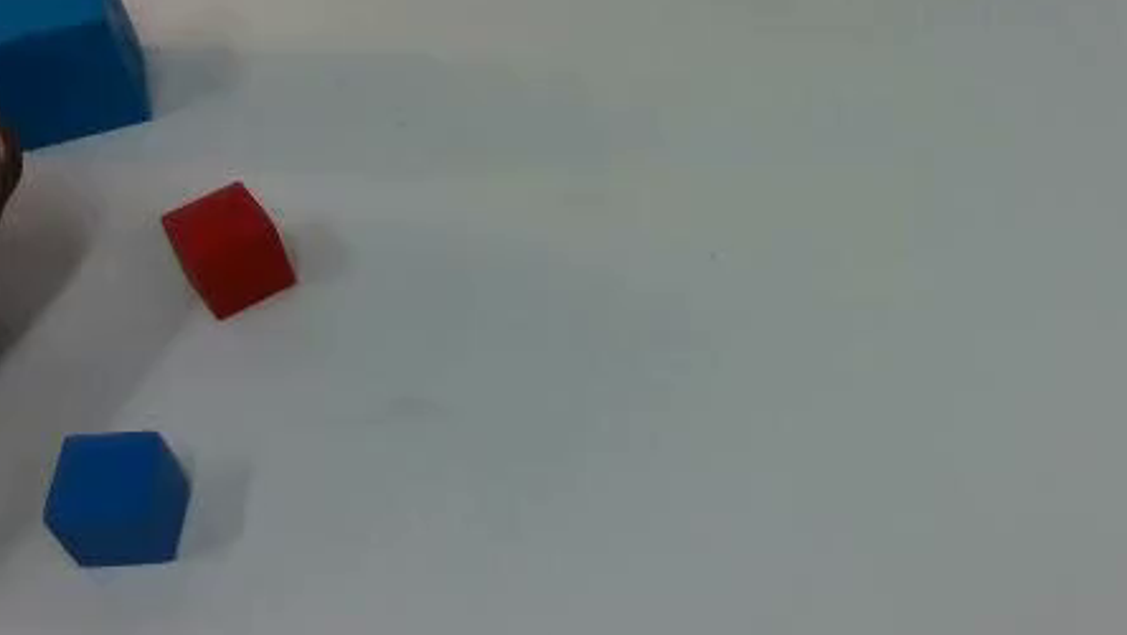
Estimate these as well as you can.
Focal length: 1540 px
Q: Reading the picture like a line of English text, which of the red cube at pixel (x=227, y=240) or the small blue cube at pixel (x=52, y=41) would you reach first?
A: The small blue cube
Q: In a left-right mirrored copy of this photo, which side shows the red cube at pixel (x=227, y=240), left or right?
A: Right
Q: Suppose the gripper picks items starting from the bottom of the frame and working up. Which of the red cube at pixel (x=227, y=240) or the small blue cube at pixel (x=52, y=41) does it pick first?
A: The red cube
